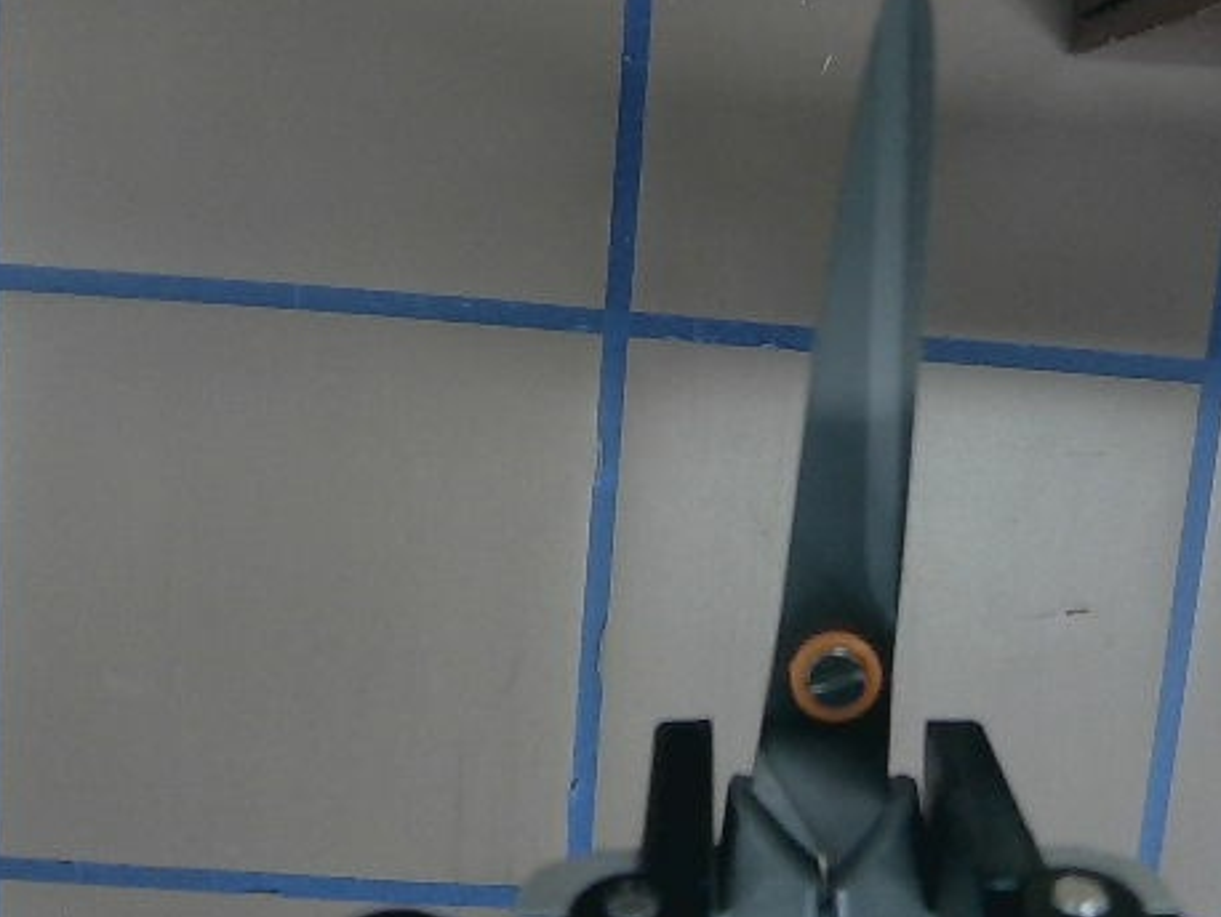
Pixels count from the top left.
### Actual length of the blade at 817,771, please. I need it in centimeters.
Approximately 9.3 centimetres

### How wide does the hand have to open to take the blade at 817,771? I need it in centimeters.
Approximately 1.2 centimetres

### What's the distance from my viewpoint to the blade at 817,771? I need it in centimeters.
Approximately 14.2 centimetres

